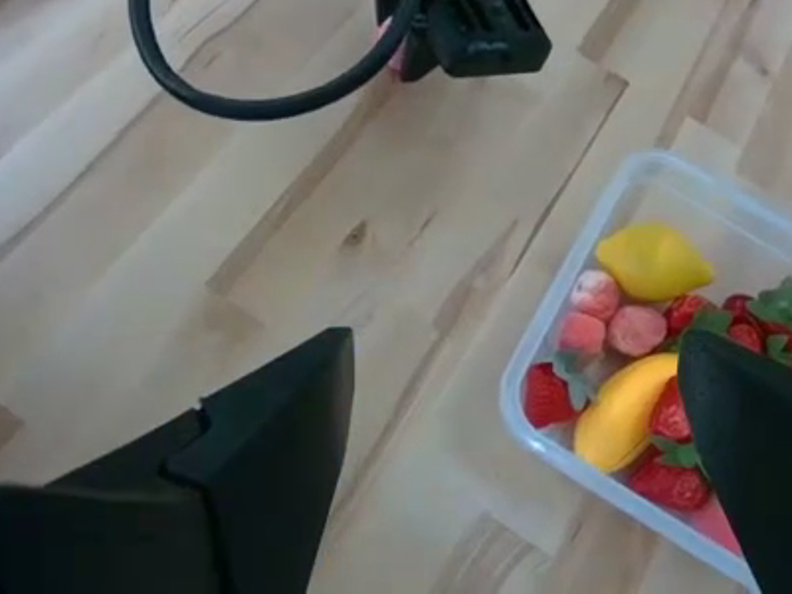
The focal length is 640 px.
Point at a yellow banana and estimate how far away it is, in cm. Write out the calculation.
Pixel: (630, 414)
Edges: (592, 464), (666, 353)
Size in the image = √((666 − 592)² + (464 − 353)²) = 133 px
True size ≈ 6.6 cm
Distance from the camera = focal length × true size / size in the image = 640 × 6.6 / 133 = 31.8 cm
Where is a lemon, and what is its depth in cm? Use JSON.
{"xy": [656, 258], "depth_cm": 34.1}
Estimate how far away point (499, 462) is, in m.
0.32
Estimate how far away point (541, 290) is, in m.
0.36
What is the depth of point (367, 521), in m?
0.30
